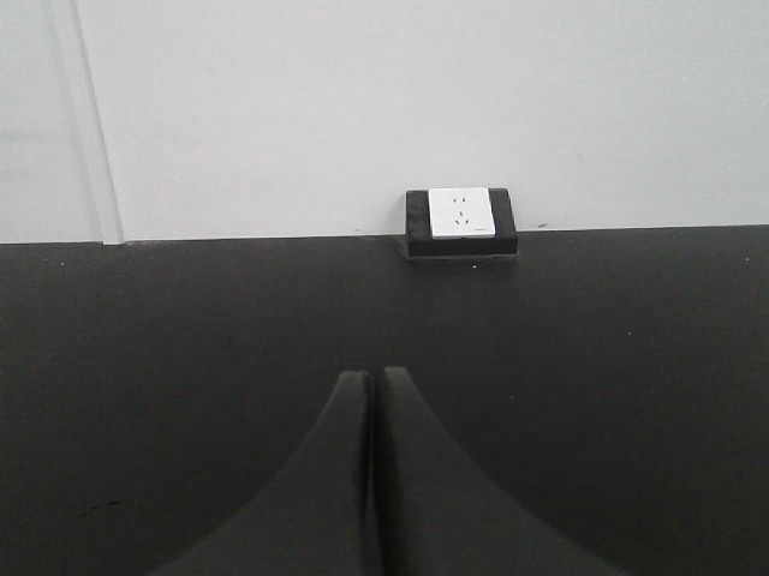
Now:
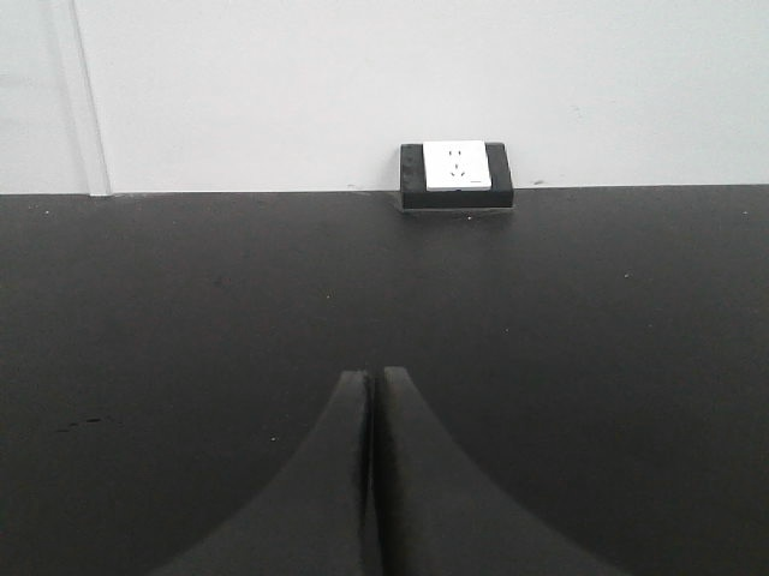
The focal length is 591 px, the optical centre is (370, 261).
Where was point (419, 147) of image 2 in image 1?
[425, 193]
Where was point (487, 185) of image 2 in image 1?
[491, 232]
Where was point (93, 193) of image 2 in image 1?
[106, 242]
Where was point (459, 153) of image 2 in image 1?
[463, 200]
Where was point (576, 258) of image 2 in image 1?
[579, 311]
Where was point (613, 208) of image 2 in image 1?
[616, 253]
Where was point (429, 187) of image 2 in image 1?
[434, 235]
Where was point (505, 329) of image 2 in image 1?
[510, 391]
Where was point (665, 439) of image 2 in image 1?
[667, 515]
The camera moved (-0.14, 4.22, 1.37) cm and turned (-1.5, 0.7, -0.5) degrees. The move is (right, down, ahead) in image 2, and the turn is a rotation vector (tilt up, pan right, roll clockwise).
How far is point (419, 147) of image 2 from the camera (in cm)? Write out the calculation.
In image 1: (425, 193)
Lens distortion: small
Corrected for the turn = (425, 193) rotated by (1.5, -0.7, 0.5) degrees = (419, 178)
Parallax in y = 178 - 147 = 31 px
Pixels from centre = 178 - 261 = -83 px
Depth = (focal length * move down - pixels from centre * move ahead) / parallax = (591 * 4.22 - (-83) * 1.37) / 31 = (2494.02 - (-113.71)) / 31 = 2607.73 / 31 = 84.1 cm
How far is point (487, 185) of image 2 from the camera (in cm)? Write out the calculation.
In image 1: (491, 232)
Lens distortion: small
Corrected for the turn = (491, 232) rotated by (1.5, -0.7, 0.5) degrees = (484, 218)
Parallax in y = 218 - 185 = 33 px
Pixels from centre = 218 - 261 = -43 px
Depth = (focal length * move down - pixels from centre * move ahead) / parallax = (591 * 4.22 - (-43) * 1.37) / 33 = (2494.02 - (-58.91)) / 33 = 2552.93 / 33 = 77.4 cm
